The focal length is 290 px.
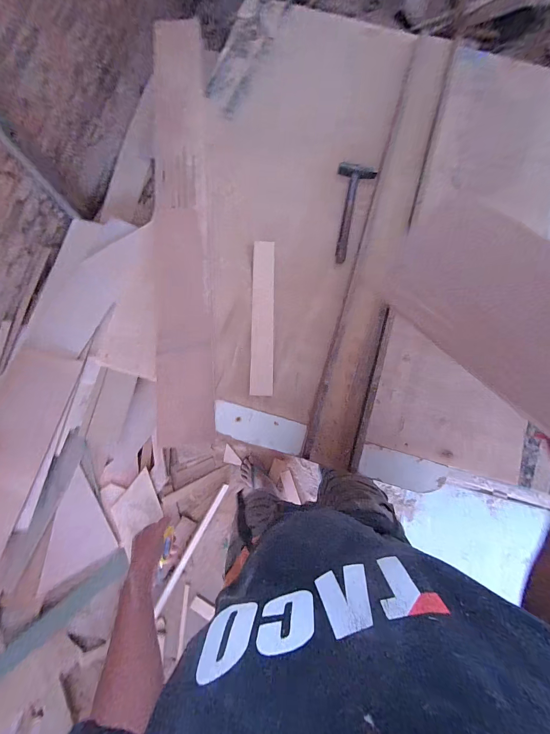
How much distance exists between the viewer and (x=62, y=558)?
1190mm

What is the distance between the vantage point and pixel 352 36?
820 millimetres

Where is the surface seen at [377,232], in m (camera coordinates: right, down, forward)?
(0.252, -0.330, 0.717)

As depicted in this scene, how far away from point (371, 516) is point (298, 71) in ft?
3.88

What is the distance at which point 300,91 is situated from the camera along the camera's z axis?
0.83m

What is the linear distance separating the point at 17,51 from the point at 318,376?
5.212 feet

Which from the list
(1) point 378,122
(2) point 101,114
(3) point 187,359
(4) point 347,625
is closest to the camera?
(4) point 347,625

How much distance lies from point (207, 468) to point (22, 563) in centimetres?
75.2

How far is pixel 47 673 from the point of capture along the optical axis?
1115mm

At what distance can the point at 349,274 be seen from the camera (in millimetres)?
705

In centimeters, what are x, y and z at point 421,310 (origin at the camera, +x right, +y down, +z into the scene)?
(30.4, -11.6, 60.5)

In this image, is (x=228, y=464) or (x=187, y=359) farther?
(x=228, y=464)

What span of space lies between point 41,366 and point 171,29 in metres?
1.34

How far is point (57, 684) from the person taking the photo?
44.13 inches

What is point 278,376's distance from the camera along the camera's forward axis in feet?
2.21

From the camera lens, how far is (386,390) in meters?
0.66

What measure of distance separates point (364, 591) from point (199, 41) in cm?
127.5

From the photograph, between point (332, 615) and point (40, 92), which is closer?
point (332, 615)

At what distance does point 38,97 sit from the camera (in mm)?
1155

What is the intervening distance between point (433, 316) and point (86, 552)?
154.6 cm

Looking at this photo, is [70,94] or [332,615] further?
[70,94]

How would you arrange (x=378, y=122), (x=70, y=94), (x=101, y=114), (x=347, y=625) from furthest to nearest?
1. (x=101, y=114)
2. (x=70, y=94)
3. (x=378, y=122)
4. (x=347, y=625)

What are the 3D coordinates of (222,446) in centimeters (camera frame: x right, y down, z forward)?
(-24.4, 37.4, 137.2)
